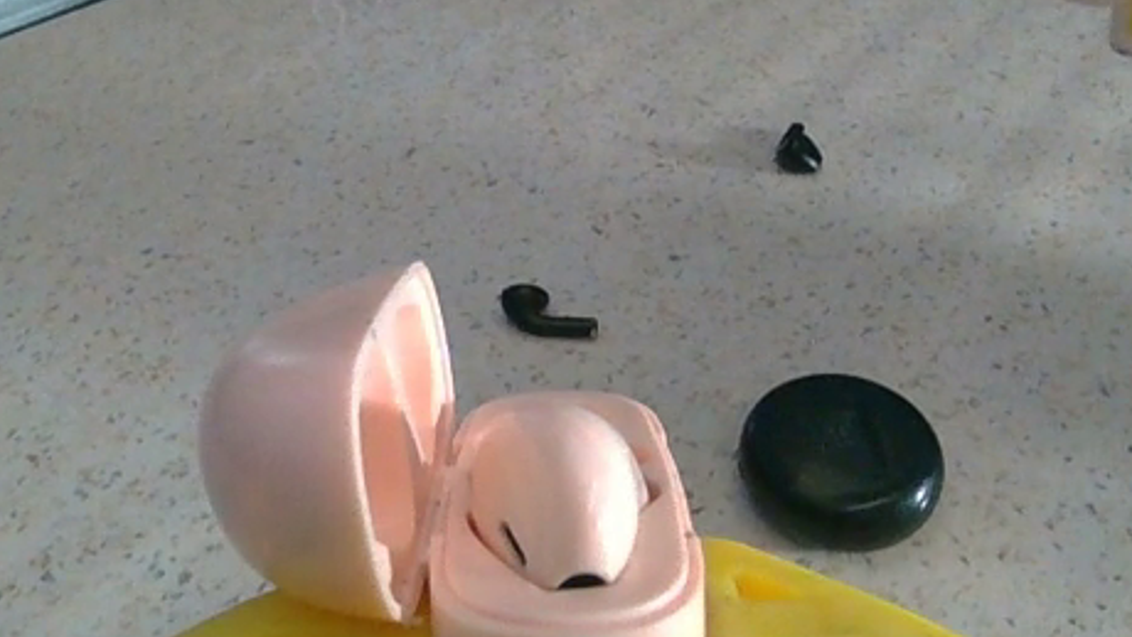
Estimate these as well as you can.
Would a person facing the camera need to reach to their left to get the closed round case located at (x=840, y=458)?
a. yes
b. no
a.
If this photo were rotated 90 degrees clockwise, would the closed round case located at (x=840, y=458) end up nearer the bottom or top?
a. top
b. bottom
b.
